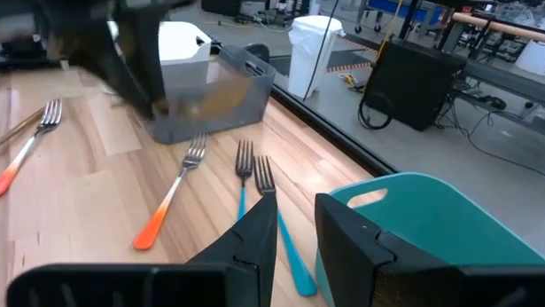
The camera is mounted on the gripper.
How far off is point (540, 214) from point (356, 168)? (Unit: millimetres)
It's about 1894 millimetres.
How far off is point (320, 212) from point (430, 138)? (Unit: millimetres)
It's about 2379 millimetres.
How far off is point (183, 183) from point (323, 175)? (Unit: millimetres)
It's about 175 millimetres.
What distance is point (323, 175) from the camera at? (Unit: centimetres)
I'd estimate 37.8 centimetres.
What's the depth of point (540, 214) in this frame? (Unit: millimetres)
1619 millimetres or so.
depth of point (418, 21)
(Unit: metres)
Close to 3.586 metres.
